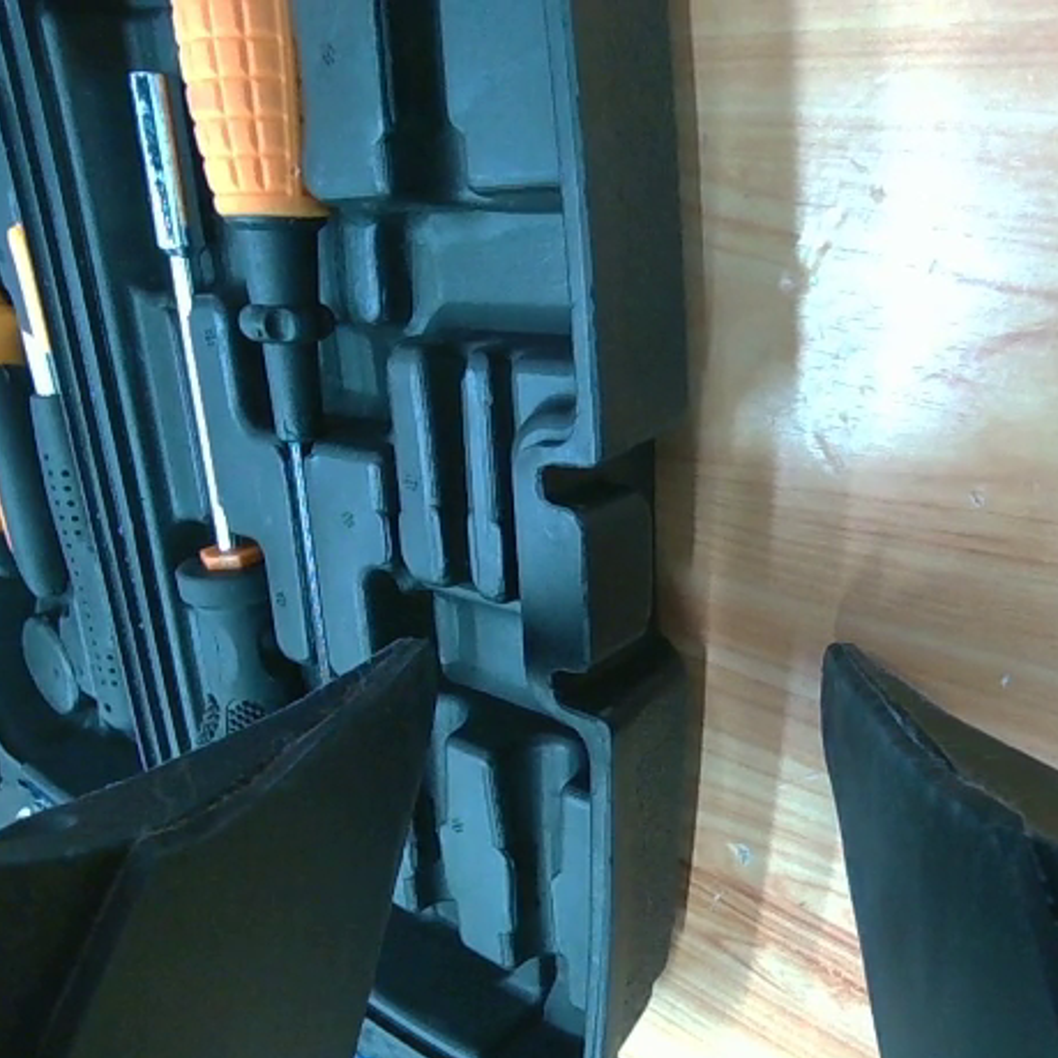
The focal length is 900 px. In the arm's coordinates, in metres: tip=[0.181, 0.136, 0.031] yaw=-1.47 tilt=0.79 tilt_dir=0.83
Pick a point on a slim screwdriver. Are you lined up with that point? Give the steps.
Slim screwdriver: pixel (238, 51)
Where the gripper would land if lowered straight down: (625, 665)
Gap right in the picture ~ -0.071 m
Gap up in the picture ~ 0.098 m
Picture right, in the arm's axes = (cos(yaw), sin(yaw)) = (cos(-1.47), sin(-1.47)) = (0.101, -0.995)
Picture up, in the arm's axes = (-sin(yaw), cos(yaw)) = (0.995, 0.101)
Move = gap right * picture right + gap up * picture up = -0.071 * (0.101, -0.995) + 0.098 * (0.995, 0.101) = (0.090, 0.081) m
Target = tip + move = (0.181, 0.136) + (0.090, 0.081) = (0.271, 0.217) m
Length of the move = sqrt(0.090**2 + 0.081**2) = 0.121 m
Lined up (within 0.02 m)? 0.121 >= 0.02, so no
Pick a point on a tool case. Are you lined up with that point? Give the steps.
Tool case: pixel (489, 148)
Where the gripper would land if lowered straight down: (625, 665)
Gap right in the picture ~ -0.019 m
Gap up in the picture ~ 0.080 m
Picture right, in the arm's axes = (cos(yaw), sin(yaw)) = (cos(-1.47), sin(-1.47)) = (0.101, -0.995)
Picture up, in the arm's axes = (-sin(yaw), cos(yaw)) = (0.995, 0.101)
Move = gap right * picture right + gap up * picture up = -0.019 * (0.101, -0.995) + 0.080 * (0.995, 0.101) = (0.078, 0.027) m
Target = tip + move = (0.181, 0.136) + (0.078, 0.027) = (0.259, 0.163) m
Length of the move = sqrt(0.078**2 + 0.027**2) = 0.083 m
Lined up (within 0.02 m)? 0.083 >= 0.02, so no
